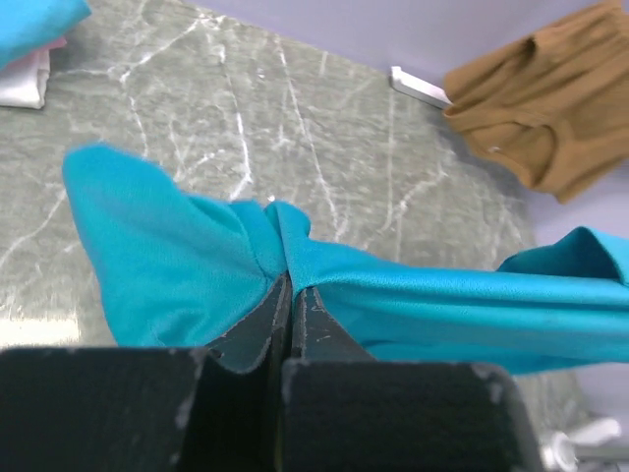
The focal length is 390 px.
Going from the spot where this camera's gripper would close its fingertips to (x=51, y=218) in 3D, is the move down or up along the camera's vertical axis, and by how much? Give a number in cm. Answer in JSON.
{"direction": "up", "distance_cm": 3.6}

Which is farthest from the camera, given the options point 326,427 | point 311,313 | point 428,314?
point 428,314

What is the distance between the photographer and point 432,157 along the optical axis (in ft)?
2.303

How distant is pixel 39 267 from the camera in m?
0.345

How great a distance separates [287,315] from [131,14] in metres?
0.527

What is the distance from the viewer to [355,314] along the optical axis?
0.165 m

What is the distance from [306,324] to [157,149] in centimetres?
40.5

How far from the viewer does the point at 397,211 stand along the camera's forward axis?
60.7cm

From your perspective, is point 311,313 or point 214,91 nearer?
point 311,313

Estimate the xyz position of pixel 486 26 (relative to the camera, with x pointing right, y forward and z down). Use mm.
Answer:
(291, 640, -357)

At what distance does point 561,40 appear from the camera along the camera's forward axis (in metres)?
0.508

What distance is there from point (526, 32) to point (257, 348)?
795mm

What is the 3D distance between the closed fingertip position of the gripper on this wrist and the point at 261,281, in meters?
0.020

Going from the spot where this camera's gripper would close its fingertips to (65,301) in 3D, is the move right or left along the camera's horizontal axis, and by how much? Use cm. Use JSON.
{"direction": "left", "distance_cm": 22.0}

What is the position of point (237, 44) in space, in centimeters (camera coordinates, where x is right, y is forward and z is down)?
(-10.9, 55.1, -27.9)

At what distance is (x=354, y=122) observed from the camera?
62.4 centimetres

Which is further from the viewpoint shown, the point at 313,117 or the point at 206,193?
the point at 313,117

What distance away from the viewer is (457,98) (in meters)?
0.651

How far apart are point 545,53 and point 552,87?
0.060 metres

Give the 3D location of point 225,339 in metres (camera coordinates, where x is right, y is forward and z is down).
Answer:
(-0.019, 0.085, 0.023)

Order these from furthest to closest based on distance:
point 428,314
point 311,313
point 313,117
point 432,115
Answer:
point 432,115 → point 313,117 → point 428,314 → point 311,313

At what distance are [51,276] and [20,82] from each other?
191mm

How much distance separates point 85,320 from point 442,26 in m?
0.663

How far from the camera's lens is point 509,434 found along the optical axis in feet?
0.098

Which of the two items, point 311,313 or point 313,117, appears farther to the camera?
point 313,117

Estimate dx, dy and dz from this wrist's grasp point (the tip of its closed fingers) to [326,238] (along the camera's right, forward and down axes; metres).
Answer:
(0.024, 0.370, -0.018)

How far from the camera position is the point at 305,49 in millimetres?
619
